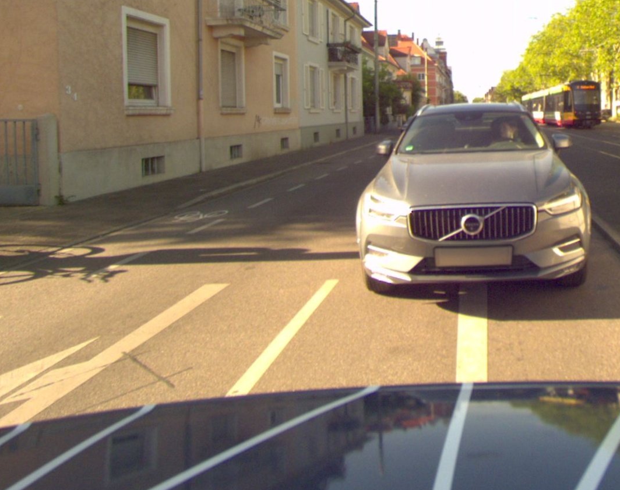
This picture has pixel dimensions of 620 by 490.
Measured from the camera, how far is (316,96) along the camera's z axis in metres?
25.1

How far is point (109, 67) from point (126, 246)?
16.3 feet

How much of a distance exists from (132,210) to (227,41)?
6.84 meters

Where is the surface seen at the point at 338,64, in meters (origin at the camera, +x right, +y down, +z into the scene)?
(1.29, -8.84, 26.27)

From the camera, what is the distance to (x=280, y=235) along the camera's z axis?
8300mm

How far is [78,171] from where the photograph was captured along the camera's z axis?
1127 cm

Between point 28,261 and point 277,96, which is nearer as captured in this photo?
point 28,261

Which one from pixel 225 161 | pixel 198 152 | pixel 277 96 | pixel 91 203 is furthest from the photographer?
pixel 277 96

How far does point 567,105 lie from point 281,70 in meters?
22.5

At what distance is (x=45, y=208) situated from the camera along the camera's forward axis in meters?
10.8

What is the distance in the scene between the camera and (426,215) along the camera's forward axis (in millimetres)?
3912

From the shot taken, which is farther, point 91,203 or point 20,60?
point 91,203

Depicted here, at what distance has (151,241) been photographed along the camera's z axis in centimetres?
872

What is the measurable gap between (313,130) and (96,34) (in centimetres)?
1373

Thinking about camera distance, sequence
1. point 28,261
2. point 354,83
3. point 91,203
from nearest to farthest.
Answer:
point 28,261 → point 91,203 → point 354,83

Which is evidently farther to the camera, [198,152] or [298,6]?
[298,6]

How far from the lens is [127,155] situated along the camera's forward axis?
1250 cm

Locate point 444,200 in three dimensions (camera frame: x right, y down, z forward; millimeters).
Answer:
(1014, -300, 4006)

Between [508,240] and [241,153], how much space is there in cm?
1459

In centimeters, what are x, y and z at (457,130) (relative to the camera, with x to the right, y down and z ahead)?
(150, -114, 534)

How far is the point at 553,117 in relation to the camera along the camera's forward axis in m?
39.2

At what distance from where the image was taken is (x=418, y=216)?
3.95 meters

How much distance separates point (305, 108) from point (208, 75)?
8.35m
